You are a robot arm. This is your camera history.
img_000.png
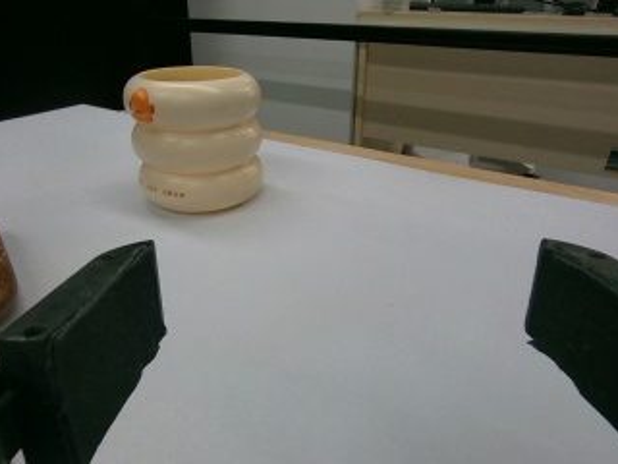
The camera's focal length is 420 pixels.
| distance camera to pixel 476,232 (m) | 0.31 |
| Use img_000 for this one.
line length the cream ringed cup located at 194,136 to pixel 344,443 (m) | 0.23 |
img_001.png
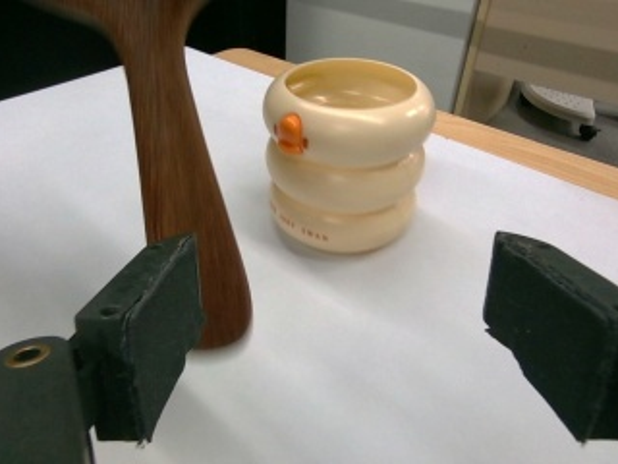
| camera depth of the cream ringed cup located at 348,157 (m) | 0.22 |
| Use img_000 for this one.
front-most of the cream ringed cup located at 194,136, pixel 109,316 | pixel 109,316 |
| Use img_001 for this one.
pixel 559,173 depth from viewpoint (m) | 0.39 |
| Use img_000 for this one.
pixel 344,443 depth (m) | 0.16 |
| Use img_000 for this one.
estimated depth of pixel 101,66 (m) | 1.18 |
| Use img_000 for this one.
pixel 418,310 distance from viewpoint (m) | 0.23 |
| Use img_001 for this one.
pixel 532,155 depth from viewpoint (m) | 0.41 |
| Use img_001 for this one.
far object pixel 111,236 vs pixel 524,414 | pixel 111,236 |
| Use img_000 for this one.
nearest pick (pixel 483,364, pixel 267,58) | pixel 483,364 |
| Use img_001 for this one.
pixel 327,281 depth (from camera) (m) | 0.26 |
